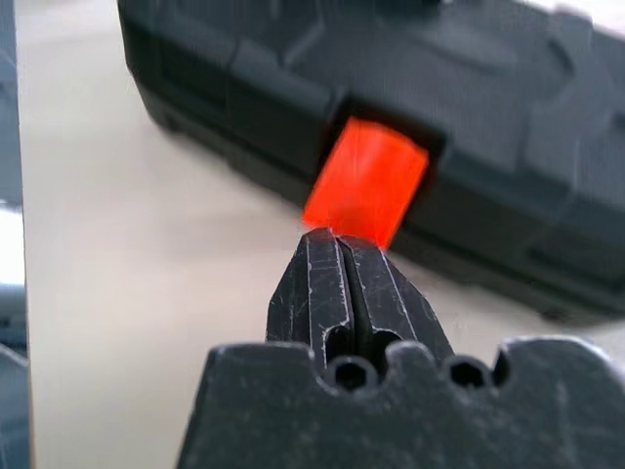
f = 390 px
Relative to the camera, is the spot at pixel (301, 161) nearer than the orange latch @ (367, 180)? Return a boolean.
False
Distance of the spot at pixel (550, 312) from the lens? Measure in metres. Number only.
0.149
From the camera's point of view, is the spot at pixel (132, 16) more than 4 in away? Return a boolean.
True
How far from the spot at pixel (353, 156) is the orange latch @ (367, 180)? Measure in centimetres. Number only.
0.9
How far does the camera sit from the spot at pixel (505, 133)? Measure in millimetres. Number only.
125
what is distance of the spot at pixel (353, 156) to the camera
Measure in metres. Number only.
0.117
